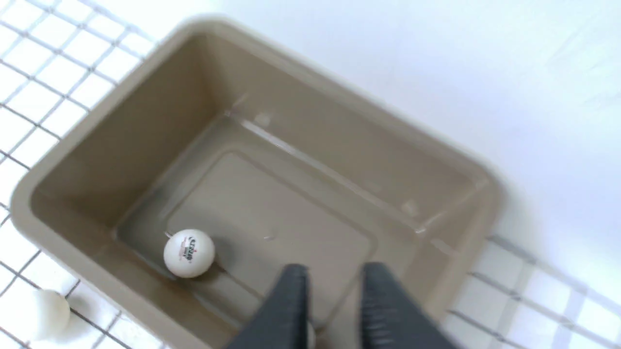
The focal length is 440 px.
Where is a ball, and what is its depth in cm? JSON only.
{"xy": [188, 248], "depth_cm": 35.6}
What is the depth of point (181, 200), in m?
0.402
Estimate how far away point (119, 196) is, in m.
0.382
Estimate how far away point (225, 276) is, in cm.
37.6
